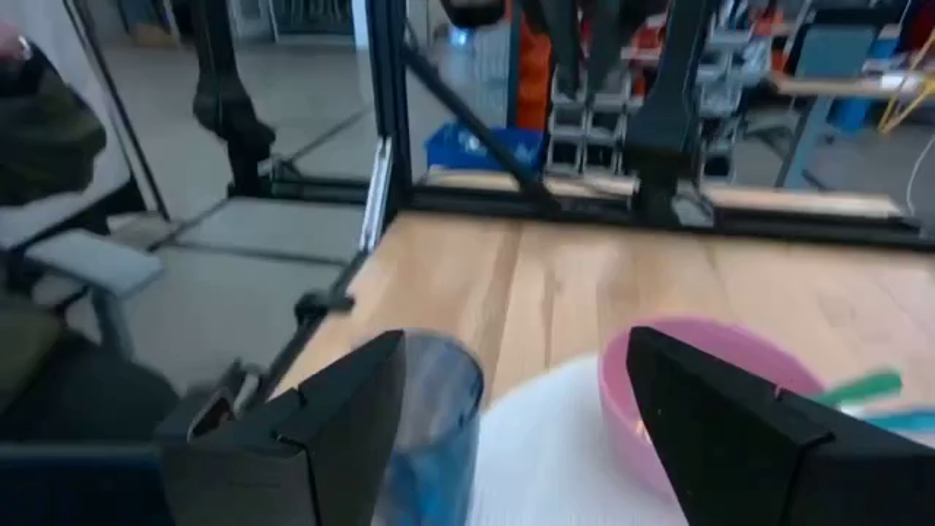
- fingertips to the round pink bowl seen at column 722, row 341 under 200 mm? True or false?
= false
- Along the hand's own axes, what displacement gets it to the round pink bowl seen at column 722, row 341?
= right 184 mm, down 127 mm, forward 224 mm
